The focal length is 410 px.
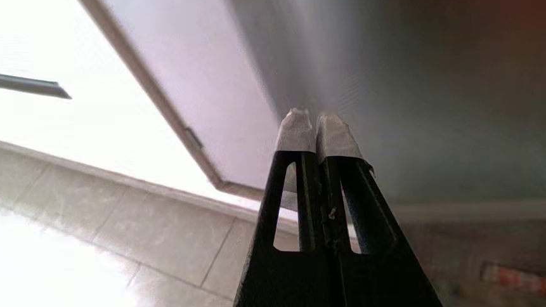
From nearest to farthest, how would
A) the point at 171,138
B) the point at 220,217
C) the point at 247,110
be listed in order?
the point at 247,110 < the point at 171,138 < the point at 220,217

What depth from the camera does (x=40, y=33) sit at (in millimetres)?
1119

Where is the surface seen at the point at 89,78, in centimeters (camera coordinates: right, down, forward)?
(-54.5, -22.3, 121.0)

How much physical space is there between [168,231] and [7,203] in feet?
3.269

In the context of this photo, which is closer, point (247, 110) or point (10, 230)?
point (247, 110)

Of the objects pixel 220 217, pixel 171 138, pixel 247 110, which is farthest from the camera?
pixel 220 217

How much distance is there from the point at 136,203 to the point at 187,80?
3.082ft

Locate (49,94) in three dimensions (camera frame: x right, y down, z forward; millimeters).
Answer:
(-820, -218, 1501)

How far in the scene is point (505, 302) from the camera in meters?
0.803

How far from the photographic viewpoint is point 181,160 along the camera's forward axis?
1.418 meters

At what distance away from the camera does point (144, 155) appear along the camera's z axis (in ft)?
5.042

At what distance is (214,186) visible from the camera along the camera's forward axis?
148.4cm

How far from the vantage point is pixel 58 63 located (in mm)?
1214

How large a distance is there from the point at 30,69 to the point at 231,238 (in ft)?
3.189

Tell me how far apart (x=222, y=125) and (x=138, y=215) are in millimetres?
818

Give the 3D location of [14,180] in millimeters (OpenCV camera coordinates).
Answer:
(-1360, 141, 2163)

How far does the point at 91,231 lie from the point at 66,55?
0.916 meters

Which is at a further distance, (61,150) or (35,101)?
(61,150)

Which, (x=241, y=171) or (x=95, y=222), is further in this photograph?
(x=95, y=222)

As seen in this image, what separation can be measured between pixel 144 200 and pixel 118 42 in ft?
3.110

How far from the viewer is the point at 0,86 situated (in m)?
1.632

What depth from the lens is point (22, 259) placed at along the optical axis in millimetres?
1826

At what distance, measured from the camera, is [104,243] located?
1736 mm
